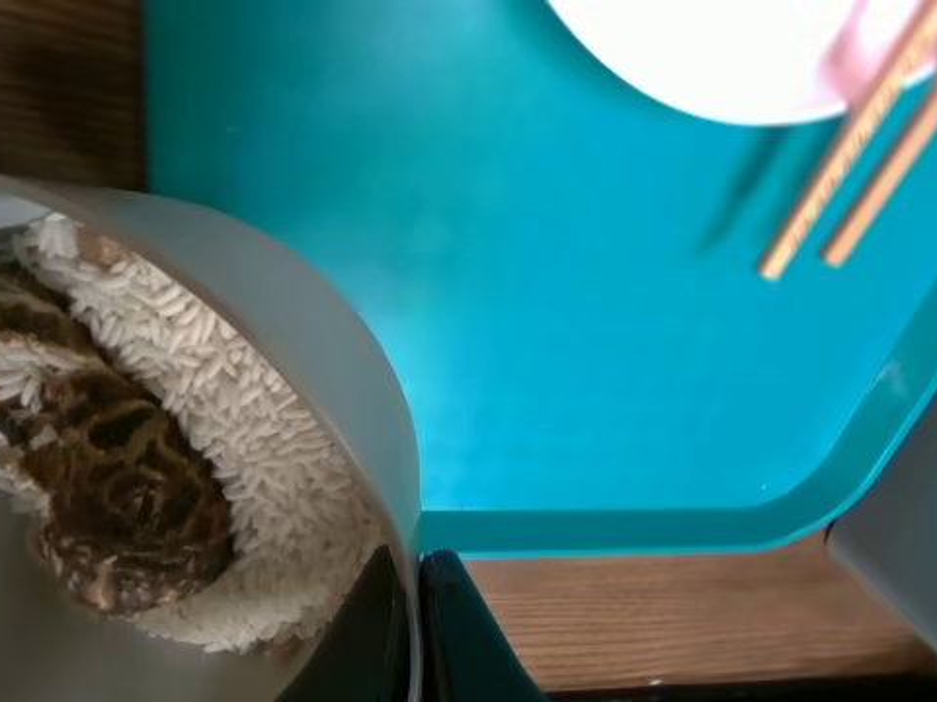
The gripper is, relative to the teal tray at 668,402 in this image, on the left.
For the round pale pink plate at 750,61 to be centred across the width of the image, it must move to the left.
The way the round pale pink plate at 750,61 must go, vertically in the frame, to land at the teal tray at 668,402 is down.
